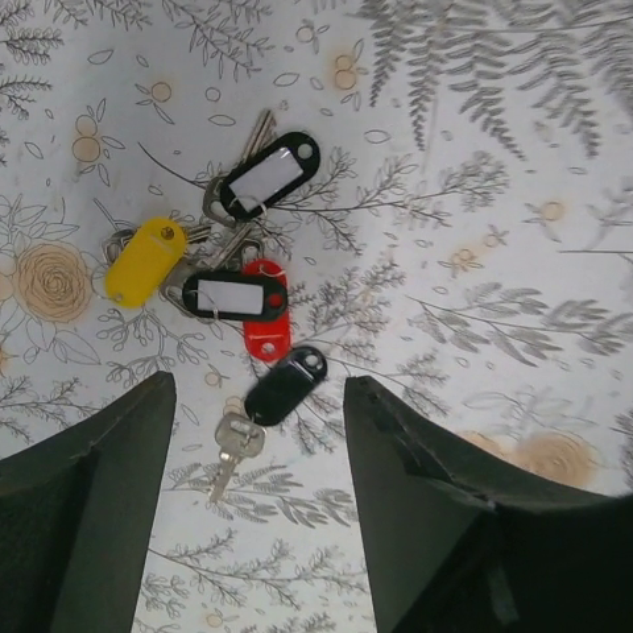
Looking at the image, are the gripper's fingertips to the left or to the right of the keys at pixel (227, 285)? right
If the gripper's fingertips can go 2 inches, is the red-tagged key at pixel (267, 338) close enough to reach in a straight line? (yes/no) No
